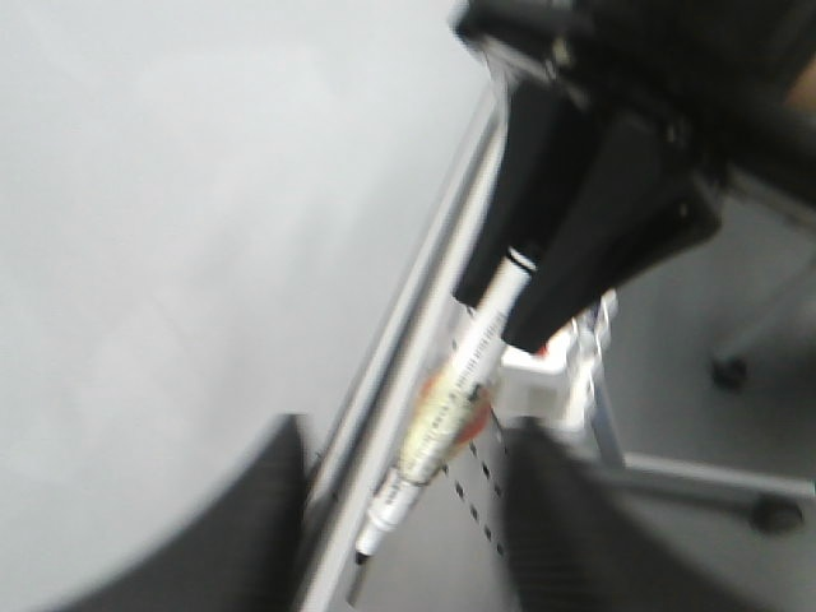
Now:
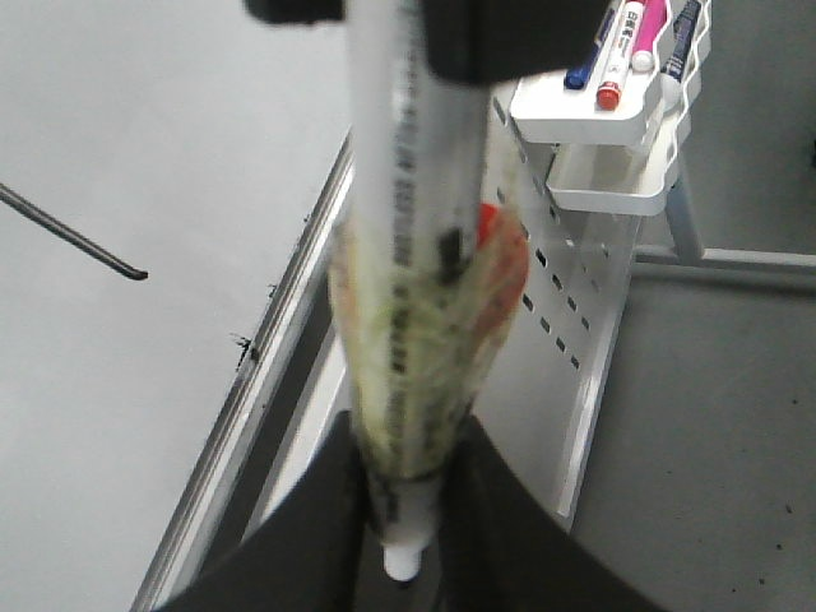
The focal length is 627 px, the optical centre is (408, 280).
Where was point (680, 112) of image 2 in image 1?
[594, 355]
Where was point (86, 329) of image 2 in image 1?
hidden
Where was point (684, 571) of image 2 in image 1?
out of view
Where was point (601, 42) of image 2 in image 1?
hidden
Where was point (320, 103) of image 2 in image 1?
[332, 367]
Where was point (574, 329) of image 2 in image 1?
hidden
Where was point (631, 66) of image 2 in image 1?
hidden
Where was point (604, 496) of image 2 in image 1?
out of view
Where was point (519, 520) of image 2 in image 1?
on the gripper
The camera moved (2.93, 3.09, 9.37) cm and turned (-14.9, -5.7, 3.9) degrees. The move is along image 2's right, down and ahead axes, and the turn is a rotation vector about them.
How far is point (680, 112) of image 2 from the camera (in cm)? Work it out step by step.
In image 1: (594, 355)
Lens distortion: small
Corrected for the turn = (594, 355) rotated by (14.9, 5.7, -3.9) degrees = (665, 175)
Shift in y = 175 - 112 = 63 px
Pixels from centre = 175 - 280 = -105 px
Depth = (focal length * move down - pixels from centre * move ahead) / shift = (627 * 3.09 - (-105) * 9.37) / 63 = (1937.43 - (-983.85)) / 63 = 2921.28 / 63 = 46.4 cm
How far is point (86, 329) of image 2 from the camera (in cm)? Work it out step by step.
In image 1: hidden, so can't triangulate
Depth by eye ≈ 19.2 cm
